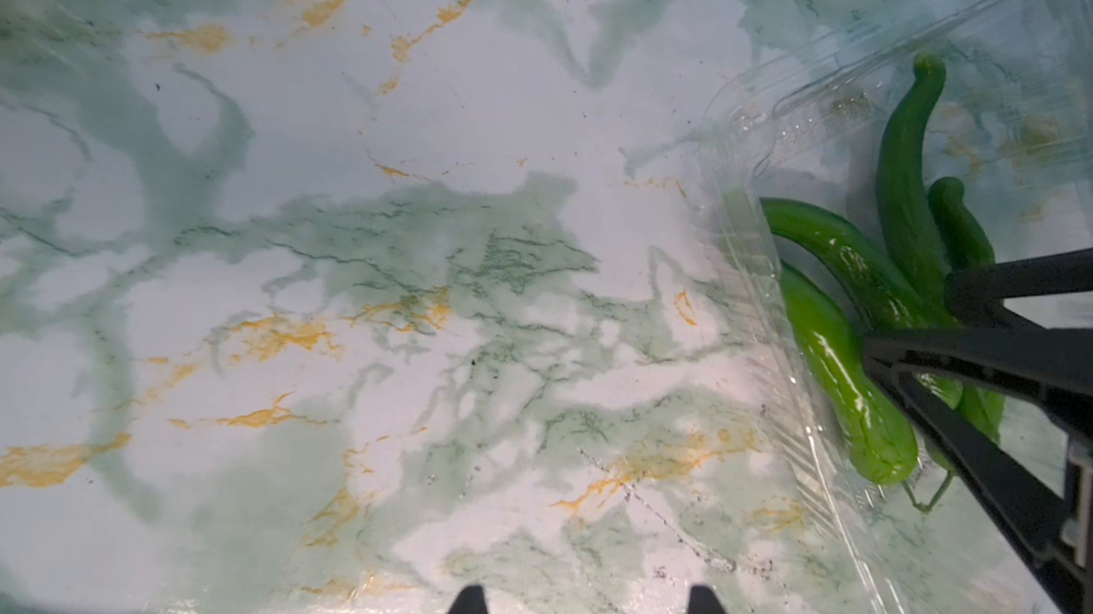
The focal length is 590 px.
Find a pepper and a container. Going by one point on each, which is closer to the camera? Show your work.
Pepper: at (879, 434), depth ≈ 20.2 cm
Container: at (1020, 125), depth ≈ 24.3 cm
Comparison: 20.2 < 24.3
Closer: pepper
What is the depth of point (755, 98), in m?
0.213
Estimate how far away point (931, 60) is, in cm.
22.2
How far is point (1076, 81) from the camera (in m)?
0.249
